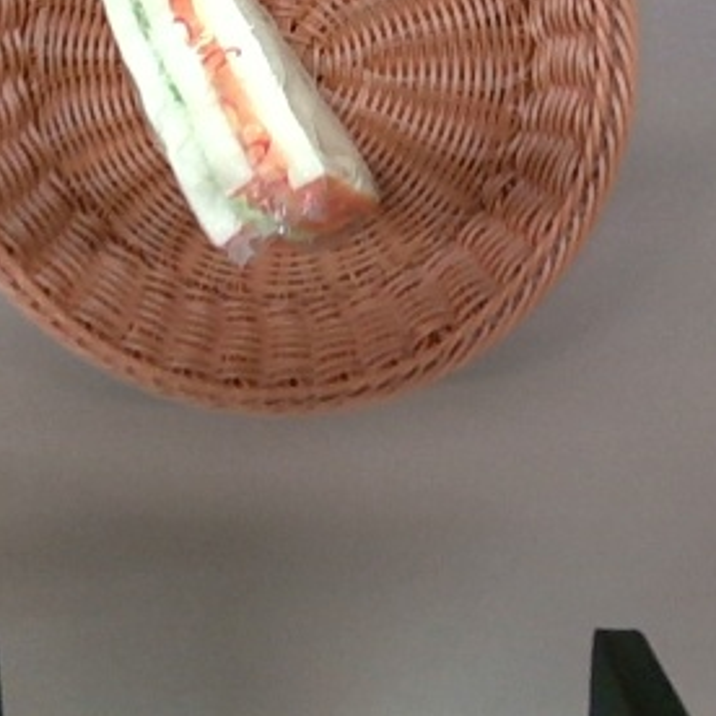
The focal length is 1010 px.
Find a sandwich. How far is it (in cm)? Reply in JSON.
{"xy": [263, 162], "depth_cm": 34.1}
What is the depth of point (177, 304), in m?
0.465
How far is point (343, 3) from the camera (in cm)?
42.2
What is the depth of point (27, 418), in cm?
51.0
